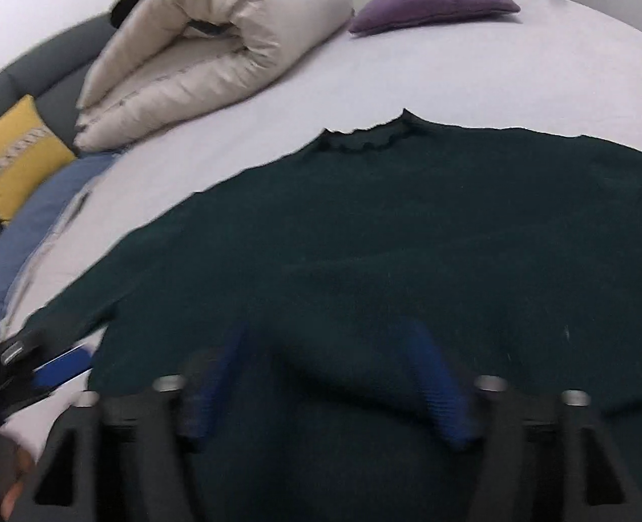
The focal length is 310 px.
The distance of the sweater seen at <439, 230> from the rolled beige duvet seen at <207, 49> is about 0.702 meters.
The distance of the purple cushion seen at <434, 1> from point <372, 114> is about 0.473 meters.
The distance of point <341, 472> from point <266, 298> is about 0.132 meters.
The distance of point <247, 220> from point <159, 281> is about 0.113 meters.
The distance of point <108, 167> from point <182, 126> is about 0.322 meters.
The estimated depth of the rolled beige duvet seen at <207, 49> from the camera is 0.581 meters.
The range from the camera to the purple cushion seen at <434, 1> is 0.501 meters.
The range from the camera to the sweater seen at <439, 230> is 0.211 meters.
